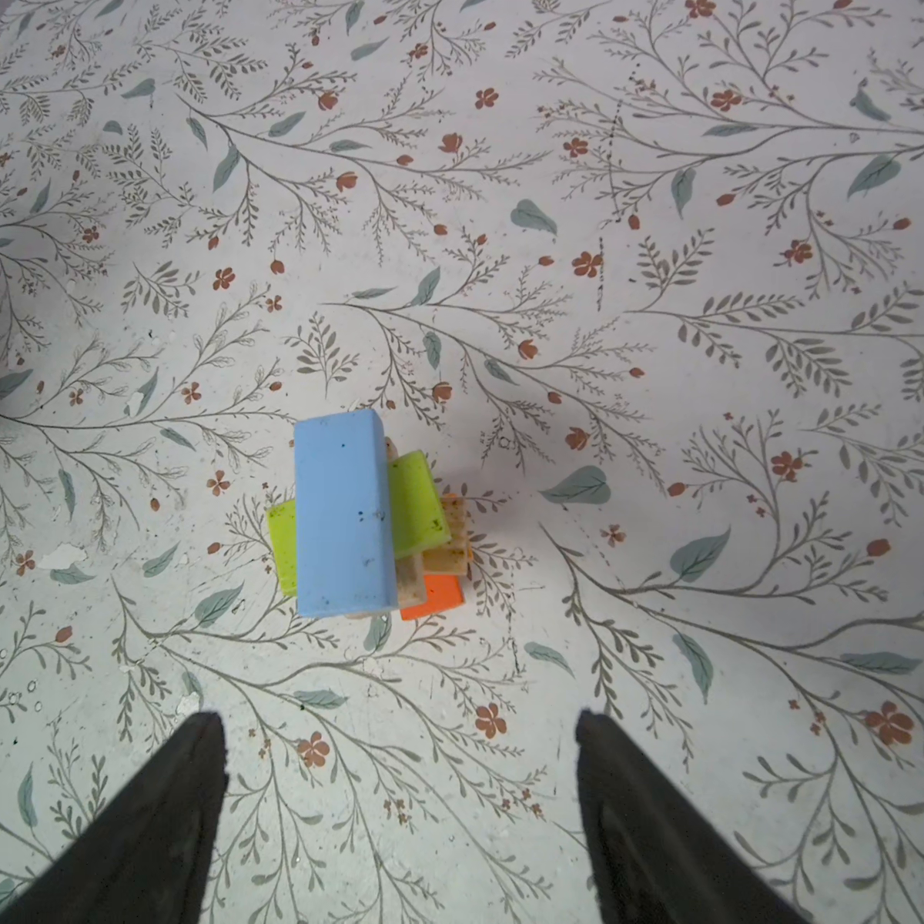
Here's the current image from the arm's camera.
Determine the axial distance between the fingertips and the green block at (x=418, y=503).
About 3.4 in.

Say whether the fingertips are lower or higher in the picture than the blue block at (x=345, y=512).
Lower.

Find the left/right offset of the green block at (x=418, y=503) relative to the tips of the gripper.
Right 0.3 in.

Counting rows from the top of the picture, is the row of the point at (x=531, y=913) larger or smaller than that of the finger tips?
Larger.

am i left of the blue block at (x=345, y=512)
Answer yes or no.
No.

